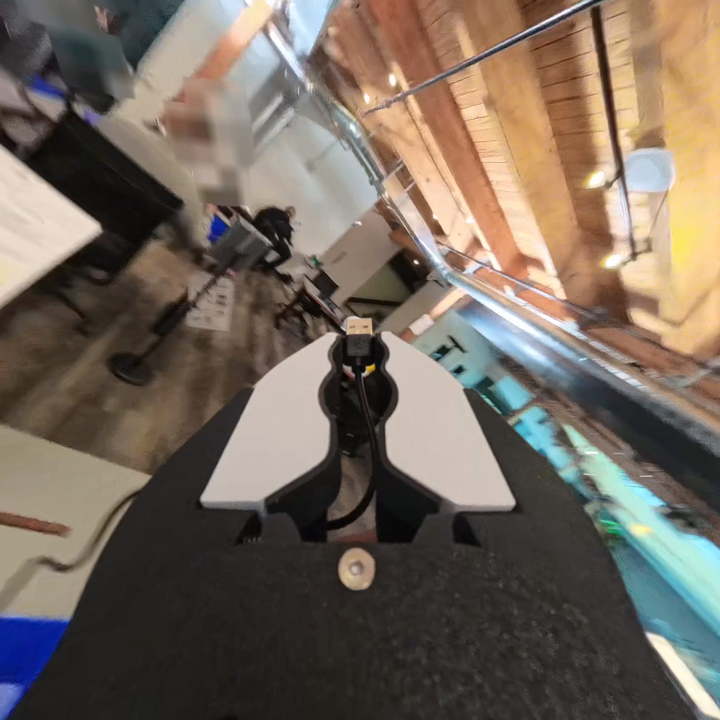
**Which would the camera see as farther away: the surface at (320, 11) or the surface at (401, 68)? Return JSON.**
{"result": "surface at (401, 68)"}

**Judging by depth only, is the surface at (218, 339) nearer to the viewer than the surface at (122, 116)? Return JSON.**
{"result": true}

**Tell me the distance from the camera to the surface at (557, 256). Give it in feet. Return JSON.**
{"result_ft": 10.6}

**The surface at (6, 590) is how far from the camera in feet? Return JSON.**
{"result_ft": 1.5}

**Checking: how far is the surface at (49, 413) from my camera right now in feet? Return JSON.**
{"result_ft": 4.4}

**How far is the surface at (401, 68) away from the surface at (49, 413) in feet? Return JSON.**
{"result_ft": 13.4}

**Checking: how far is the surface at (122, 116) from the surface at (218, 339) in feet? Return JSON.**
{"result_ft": 9.5}

